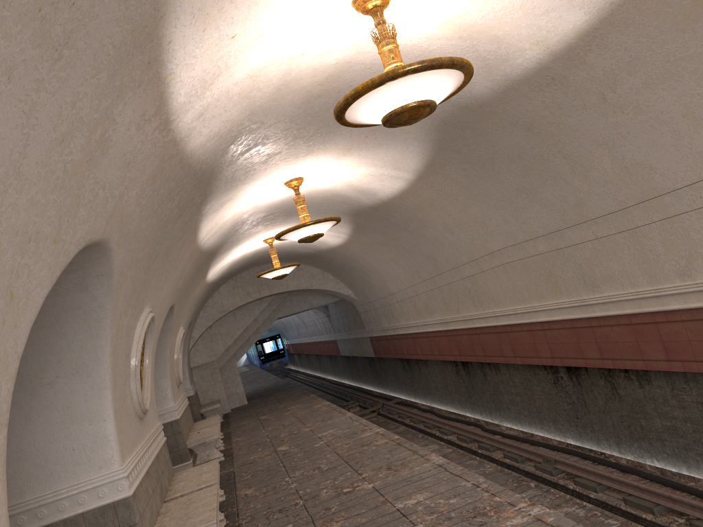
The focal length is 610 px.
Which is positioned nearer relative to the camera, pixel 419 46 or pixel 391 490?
pixel 419 46

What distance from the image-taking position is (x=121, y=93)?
3.04m

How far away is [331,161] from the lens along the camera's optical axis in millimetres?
8425

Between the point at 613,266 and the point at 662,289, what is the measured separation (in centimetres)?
73

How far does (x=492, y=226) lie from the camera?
8.94 meters

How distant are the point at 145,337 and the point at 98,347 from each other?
2221 millimetres

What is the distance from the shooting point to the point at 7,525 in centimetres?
257

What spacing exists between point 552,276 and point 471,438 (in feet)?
13.9

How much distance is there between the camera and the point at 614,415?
8.04m

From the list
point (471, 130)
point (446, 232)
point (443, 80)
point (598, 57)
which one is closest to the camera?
point (443, 80)

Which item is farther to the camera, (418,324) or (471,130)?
(418,324)

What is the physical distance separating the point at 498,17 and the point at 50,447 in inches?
201

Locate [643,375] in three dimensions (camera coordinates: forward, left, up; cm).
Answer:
(727, -349, -134)

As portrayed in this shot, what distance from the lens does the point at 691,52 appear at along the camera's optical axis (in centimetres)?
451

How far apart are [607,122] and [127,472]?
5.35 metres

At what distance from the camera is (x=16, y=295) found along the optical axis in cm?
270

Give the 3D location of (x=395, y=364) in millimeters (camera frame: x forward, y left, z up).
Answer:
(17729, -1290, -2929)

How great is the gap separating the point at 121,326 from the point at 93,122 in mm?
3054

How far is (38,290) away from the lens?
9.82 ft

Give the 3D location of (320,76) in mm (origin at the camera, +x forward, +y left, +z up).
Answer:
(5396, 277, 1658)

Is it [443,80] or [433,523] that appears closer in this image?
[443,80]

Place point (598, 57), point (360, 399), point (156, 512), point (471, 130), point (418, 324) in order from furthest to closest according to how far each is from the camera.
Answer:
point (360, 399) > point (418, 324) > point (471, 130) > point (156, 512) > point (598, 57)

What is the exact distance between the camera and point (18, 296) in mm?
2722
